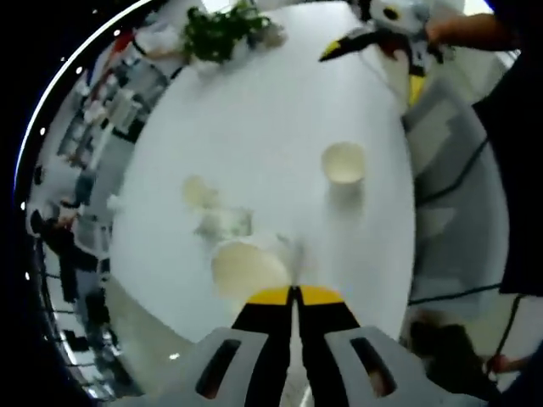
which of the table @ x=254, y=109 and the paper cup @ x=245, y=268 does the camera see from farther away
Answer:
the table
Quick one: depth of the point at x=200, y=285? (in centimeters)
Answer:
approximately 37.9 centimeters
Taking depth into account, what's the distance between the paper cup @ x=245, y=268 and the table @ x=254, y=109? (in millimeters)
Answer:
approximately 487 millimeters
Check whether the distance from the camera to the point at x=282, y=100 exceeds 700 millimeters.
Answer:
no
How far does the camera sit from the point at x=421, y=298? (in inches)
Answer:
approximately 9.4 inches
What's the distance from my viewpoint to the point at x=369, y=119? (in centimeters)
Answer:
approximately 36.5 centimeters
